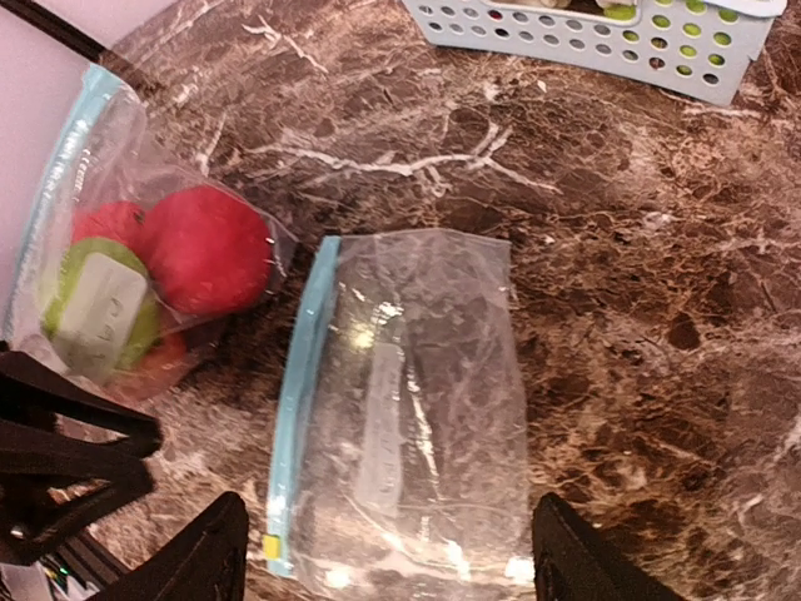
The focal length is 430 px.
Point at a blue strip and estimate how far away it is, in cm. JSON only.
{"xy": [318, 303], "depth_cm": 23.4}
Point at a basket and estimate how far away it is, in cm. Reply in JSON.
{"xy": [688, 46], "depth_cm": 14.2}
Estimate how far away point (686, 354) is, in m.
0.159
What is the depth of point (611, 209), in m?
0.186
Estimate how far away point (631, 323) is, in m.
0.173
